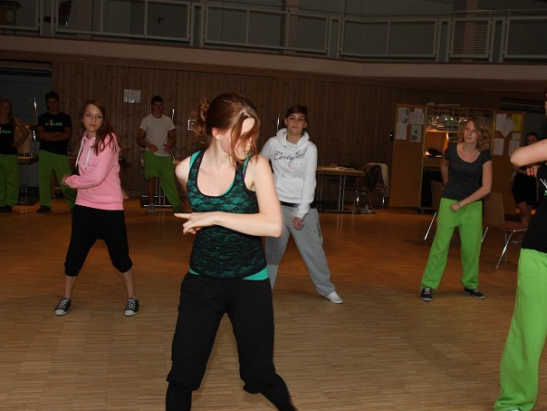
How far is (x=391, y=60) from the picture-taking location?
13.6 metres

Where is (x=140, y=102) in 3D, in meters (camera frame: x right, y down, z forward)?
(-2.72, -2.12, 13.96)

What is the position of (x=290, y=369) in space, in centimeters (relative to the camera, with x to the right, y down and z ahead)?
(10, 102, 413)

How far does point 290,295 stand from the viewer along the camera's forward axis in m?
6.09

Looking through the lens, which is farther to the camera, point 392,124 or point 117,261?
point 392,124

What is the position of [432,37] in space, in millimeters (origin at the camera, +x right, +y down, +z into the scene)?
(3484, -3670, 14553)

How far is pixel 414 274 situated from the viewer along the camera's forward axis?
7.27m

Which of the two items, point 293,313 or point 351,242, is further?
point 351,242

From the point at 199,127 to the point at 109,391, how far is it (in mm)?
1734

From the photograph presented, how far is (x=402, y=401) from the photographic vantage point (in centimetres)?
370

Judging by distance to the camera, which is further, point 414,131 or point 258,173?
point 414,131

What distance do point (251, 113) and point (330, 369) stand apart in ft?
6.94

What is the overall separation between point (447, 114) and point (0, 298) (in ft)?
39.3

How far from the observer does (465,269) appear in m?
6.23

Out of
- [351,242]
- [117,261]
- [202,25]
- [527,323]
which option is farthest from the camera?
[202,25]

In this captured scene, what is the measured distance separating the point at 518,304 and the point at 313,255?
2.55 m

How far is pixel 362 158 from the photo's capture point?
49.9 ft

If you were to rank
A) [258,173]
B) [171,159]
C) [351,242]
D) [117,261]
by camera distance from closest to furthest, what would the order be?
[258,173]
[117,261]
[351,242]
[171,159]

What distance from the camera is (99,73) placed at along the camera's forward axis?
13794 mm

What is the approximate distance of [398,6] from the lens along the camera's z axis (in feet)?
60.4

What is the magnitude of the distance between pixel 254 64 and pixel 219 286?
1091 centimetres

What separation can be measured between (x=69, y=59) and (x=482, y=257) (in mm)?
9016

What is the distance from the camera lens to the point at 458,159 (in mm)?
5907
